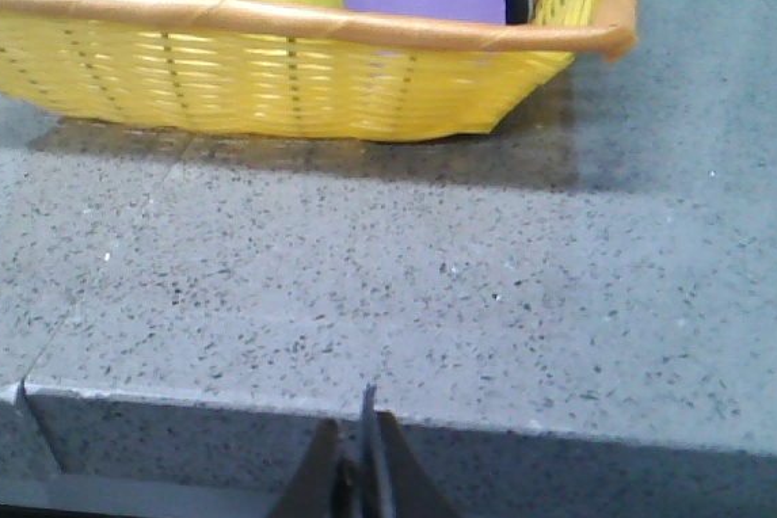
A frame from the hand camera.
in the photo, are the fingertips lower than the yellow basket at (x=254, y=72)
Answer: yes
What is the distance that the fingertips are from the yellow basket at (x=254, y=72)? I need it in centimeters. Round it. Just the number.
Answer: 17
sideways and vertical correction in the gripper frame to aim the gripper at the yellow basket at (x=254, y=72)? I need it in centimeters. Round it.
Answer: left by 4, up by 6
